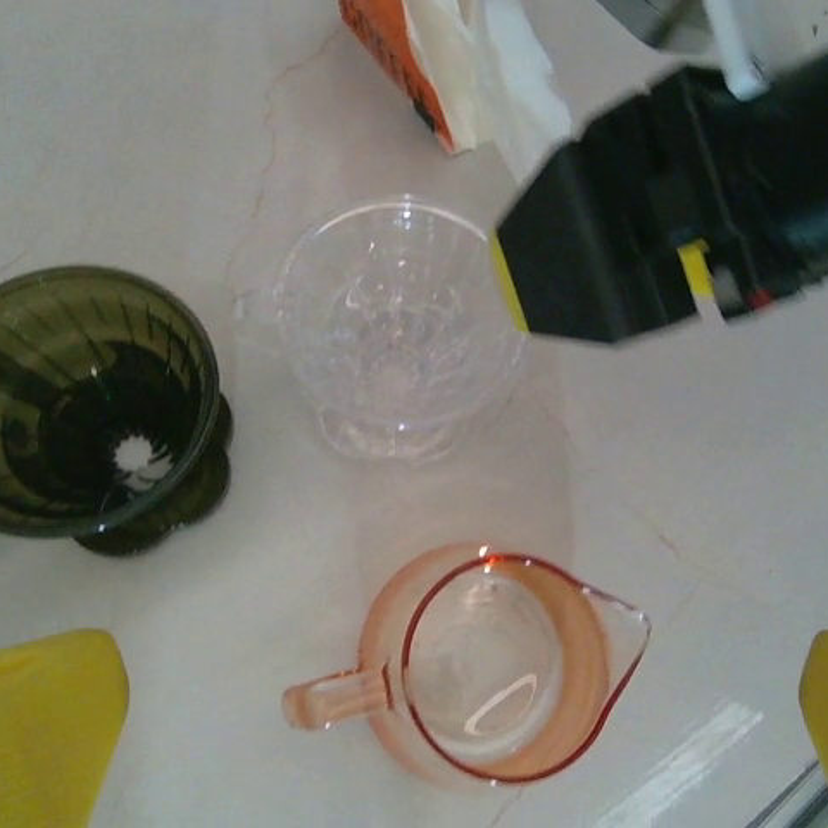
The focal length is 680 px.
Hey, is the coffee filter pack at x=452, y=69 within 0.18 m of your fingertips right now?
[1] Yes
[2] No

[2]

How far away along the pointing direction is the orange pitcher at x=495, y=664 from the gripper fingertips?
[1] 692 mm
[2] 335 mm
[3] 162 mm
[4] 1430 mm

[3]

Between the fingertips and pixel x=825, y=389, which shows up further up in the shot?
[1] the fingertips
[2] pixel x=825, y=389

[2]

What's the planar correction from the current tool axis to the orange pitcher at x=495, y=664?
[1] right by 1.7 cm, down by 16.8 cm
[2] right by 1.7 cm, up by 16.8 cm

[1]

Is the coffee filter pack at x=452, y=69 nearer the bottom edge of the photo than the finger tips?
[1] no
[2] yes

[1]

